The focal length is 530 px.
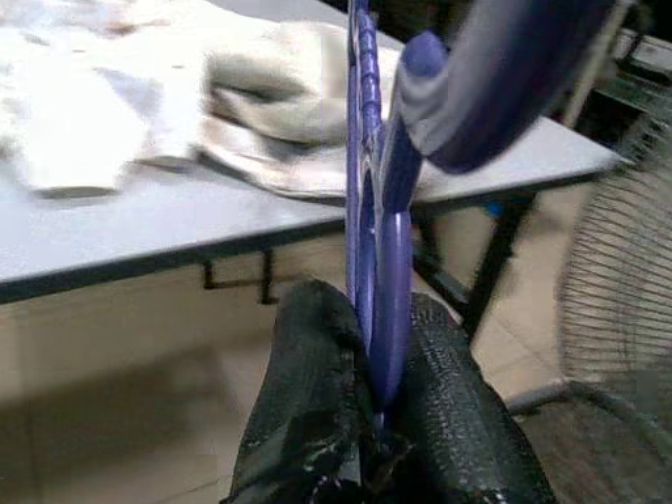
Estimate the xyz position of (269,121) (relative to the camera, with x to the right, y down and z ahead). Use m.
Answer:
(-0.051, -0.101, 0.412)

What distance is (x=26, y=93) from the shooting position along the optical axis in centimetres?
36.8

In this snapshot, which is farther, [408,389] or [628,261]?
[628,261]

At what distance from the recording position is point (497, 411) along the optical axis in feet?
0.20

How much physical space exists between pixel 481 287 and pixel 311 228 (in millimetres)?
375

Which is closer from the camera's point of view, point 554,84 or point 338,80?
point 554,84

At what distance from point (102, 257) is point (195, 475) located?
27.83 inches

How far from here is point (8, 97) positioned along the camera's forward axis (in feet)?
1.24

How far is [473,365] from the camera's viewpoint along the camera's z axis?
0.228 ft

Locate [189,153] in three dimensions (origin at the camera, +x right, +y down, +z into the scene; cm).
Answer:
(-10.2, -6.8, 36.9)

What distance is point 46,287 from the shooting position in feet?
0.90

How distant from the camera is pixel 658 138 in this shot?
1.355ft

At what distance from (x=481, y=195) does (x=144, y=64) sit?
10.53 inches

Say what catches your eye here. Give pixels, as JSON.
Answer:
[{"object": "hanger", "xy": [363, 161]}]

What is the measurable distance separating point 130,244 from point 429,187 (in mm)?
212

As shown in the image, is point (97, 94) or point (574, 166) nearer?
point (97, 94)

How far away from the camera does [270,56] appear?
420 mm

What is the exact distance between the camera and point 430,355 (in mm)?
68
